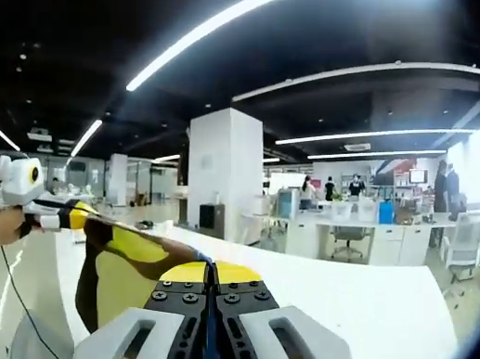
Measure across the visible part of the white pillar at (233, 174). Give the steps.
Actual size ≈ 141.5 cm
Opposite edges: (188, 173), (261, 175)
Size in pixels = √((261 − 188)² + (175 − 173)²) = 73 px
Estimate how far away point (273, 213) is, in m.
2.73
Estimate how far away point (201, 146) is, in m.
3.66
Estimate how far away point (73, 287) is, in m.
0.55
